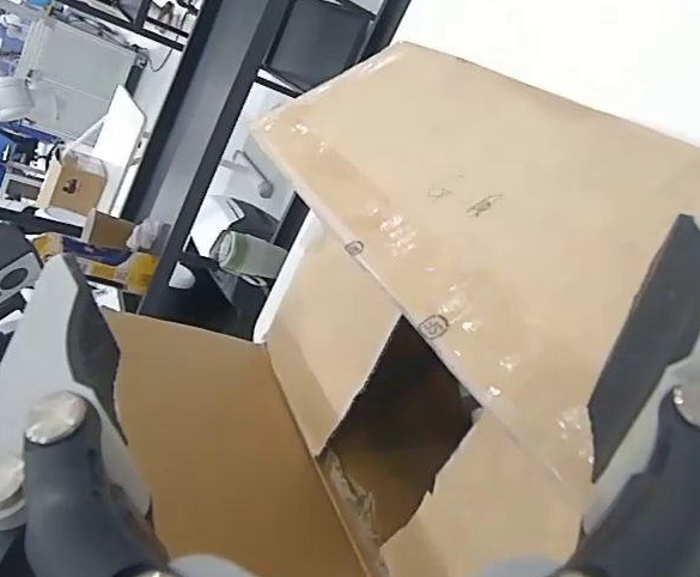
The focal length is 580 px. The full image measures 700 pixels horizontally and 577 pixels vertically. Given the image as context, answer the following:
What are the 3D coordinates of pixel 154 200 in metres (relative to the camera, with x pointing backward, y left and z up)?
(-0.932, 0.317, 0.133)

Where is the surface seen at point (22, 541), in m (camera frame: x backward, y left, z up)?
(-0.082, 0.042, -0.032)

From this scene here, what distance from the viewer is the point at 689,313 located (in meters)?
0.079

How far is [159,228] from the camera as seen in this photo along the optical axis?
2.868 feet

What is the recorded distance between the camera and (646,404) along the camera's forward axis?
0.264 ft

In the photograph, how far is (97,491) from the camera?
0.075 m

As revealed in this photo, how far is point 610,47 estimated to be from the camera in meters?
0.410

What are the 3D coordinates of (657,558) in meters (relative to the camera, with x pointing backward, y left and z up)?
(-0.063, -0.032, -0.029)

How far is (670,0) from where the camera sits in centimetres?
37.1

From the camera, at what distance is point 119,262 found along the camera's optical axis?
2.802 feet

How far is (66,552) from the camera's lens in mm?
70

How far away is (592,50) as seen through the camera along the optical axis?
42.5cm
